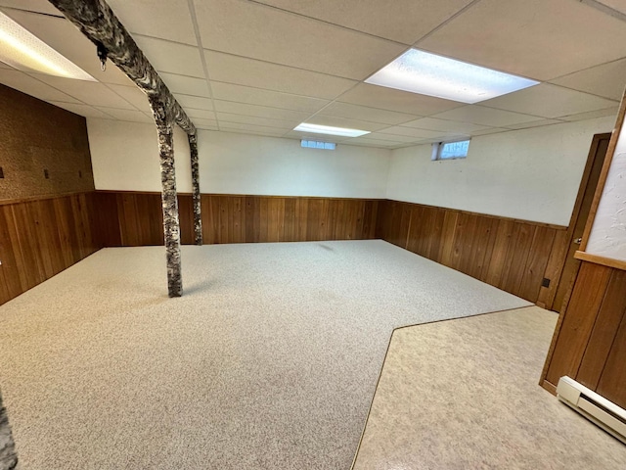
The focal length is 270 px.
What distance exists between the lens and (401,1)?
1198mm

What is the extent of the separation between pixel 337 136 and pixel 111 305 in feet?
13.2

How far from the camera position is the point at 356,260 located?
454 centimetres

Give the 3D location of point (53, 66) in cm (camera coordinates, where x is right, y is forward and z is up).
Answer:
(-212, 218, 138)

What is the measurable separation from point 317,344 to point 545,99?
9.27 ft

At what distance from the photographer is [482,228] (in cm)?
391

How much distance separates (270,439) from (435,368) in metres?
1.33

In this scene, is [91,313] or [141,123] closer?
[91,313]

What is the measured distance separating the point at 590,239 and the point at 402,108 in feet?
6.19

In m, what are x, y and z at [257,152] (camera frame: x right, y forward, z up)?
(-1.04, 5.02, 1.56)

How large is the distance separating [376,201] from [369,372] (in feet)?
15.0

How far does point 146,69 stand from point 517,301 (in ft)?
14.7

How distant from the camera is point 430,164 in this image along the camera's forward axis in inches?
193

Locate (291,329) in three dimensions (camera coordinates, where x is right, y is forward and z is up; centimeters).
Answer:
(-19, 244, -87)

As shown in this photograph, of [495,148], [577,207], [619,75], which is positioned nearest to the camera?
[619,75]

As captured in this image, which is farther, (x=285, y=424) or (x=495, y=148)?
(x=495, y=148)

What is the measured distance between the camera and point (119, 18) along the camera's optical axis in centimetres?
145

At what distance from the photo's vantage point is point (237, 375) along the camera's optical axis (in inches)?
73.5

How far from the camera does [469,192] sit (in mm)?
4145

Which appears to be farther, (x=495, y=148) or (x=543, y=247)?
(x=495, y=148)

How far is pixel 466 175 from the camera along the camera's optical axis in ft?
13.8

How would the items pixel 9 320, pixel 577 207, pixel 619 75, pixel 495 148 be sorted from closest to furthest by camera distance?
pixel 619 75 → pixel 9 320 → pixel 577 207 → pixel 495 148

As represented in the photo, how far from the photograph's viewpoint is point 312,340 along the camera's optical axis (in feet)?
7.57
